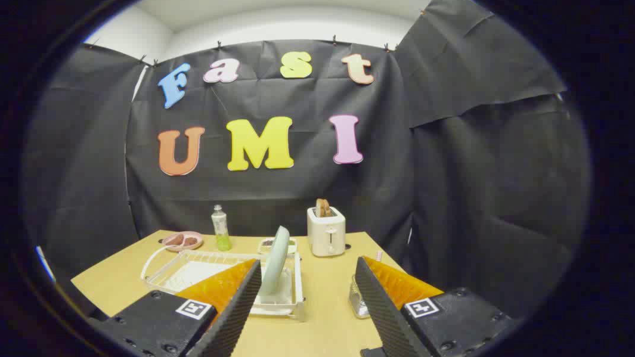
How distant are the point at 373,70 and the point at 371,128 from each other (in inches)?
20.60

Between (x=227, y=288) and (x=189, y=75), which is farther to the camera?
(x=189, y=75)

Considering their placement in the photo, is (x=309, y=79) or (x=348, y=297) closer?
(x=348, y=297)

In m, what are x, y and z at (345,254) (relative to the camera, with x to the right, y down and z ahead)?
(0.109, 0.329, 0.668)

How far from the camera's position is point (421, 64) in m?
0.79

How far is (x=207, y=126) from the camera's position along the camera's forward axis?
0.90 meters

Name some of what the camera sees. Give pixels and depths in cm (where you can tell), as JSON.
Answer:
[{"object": "pink dish", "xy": [187, 243], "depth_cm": 65.6}, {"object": "wooden table", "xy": [286, 342]}, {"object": "small basket", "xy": [358, 298]}, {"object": "white dish rack", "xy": [208, 272]}, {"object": "white toaster", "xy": [327, 231], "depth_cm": 65.4}, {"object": "plate", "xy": [275, 259]}]

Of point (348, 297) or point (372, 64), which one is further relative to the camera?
point (372, 64)

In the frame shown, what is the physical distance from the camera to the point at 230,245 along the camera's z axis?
713mm

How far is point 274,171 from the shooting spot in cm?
98.4

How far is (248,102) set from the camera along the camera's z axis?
0.95m

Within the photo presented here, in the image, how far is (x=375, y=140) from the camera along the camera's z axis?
1079 millimetres

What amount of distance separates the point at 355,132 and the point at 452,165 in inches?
22.50

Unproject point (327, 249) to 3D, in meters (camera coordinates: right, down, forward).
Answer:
(0.037, 0.294, 0.653)

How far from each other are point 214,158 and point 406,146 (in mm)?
1097

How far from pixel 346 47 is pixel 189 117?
1.18 metres

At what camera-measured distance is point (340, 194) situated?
1.04 metres

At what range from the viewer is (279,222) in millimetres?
981
